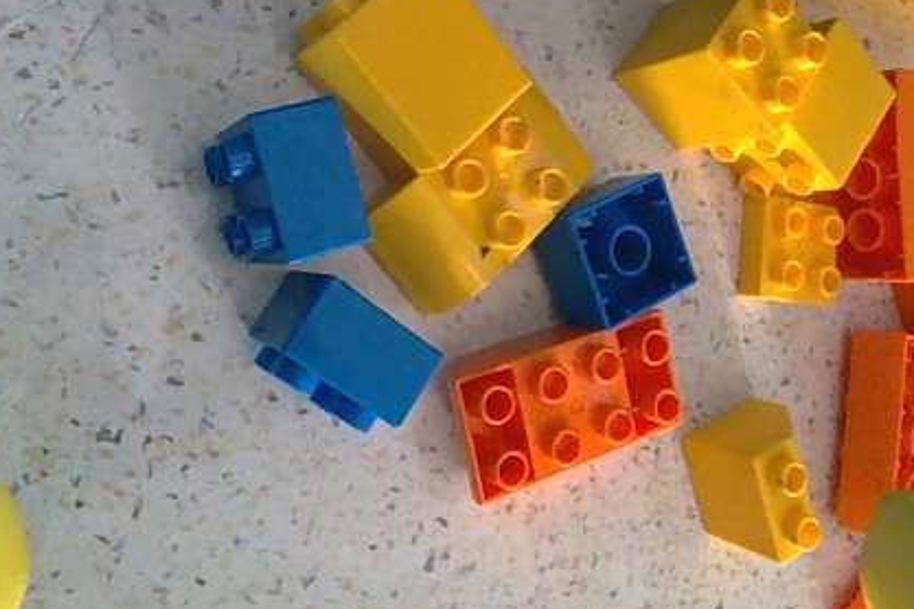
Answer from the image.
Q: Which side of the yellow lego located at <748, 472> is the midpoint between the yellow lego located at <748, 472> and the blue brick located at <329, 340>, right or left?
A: left
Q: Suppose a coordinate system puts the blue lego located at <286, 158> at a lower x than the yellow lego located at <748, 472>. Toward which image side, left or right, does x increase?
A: right
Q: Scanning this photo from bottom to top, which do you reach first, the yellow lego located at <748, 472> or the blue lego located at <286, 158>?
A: the yellow lego
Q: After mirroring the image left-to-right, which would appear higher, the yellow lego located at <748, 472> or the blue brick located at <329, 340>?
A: the blue brick
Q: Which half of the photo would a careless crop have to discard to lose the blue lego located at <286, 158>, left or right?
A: left
